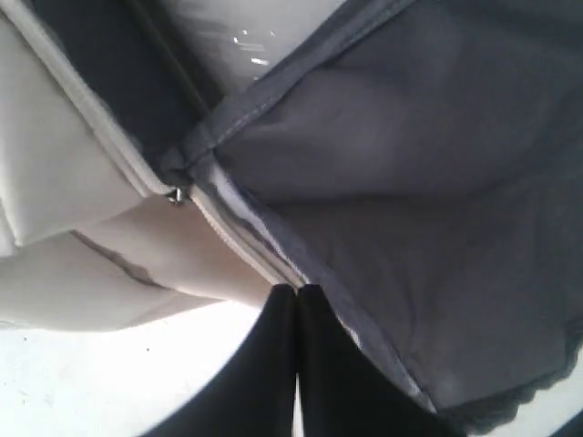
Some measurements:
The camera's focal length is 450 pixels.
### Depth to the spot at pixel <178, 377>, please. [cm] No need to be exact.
29 cm

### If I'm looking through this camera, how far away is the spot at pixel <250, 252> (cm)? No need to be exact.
14 cm

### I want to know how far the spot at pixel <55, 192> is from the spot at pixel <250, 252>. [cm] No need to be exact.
6 cm

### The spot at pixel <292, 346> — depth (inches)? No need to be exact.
3 in

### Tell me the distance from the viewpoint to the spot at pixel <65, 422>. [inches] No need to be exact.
11 in

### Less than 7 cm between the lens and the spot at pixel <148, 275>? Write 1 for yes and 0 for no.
0

